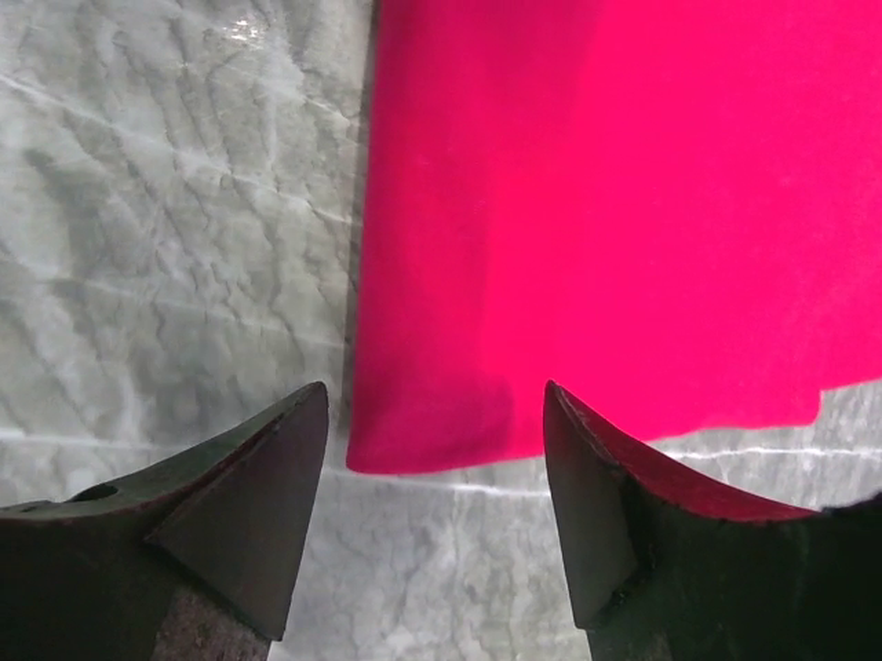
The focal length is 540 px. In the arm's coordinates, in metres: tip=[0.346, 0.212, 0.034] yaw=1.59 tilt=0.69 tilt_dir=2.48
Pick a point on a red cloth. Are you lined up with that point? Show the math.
Red cloth: pixel (626, 192)
Spot straight below the gripper: (411, 373)
Error right in the picture ≈ 0.077 m
Error up in the picture ≈ 0.049 m
Picture right, in the arm's axes = (cos(yaw), sin(yaw)) = (cos(1.59), sin(1.59)) = (-0.019, 1.000)
Picture up, in the arm's axes = (-sin(yaw), cos(yaw)) = (-1.000, -0.019)
Move = error right * picture right + error up * picture up = 0.077 * (-0.019, 1.000) + 0.049 * (-1.000, -0.019) = (-0.050, 0.076) m
Target = tip + move = (0.346, 0.212) + (-0.050, 0.076) = (0.296, 0.288) m
Length of the move = sqrt((-0.050)^2 + 0.076^2) = 0.091 m
Lined up (within 0.02 m)? 0.091 >= 0.02, so no
